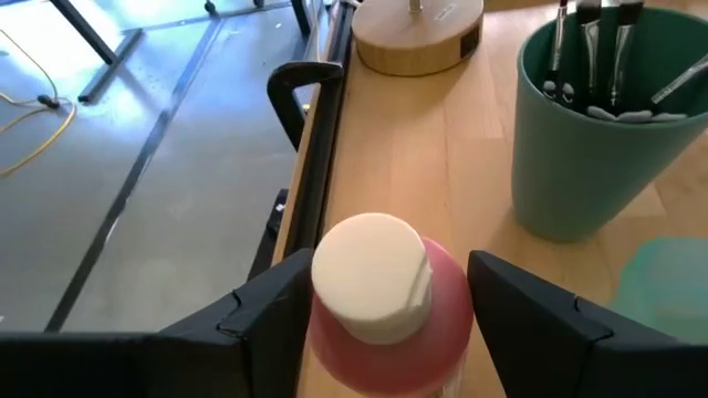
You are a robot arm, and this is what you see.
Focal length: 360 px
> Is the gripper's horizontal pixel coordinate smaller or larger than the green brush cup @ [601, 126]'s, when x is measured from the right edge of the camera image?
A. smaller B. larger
B
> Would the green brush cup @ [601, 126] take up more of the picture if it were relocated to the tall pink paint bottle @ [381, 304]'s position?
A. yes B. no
A
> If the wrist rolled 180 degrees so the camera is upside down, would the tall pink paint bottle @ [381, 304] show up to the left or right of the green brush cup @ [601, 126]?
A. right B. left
A
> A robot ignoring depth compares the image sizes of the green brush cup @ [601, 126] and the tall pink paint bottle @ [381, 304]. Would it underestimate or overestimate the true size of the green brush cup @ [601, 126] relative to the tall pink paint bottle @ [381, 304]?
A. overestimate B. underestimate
B
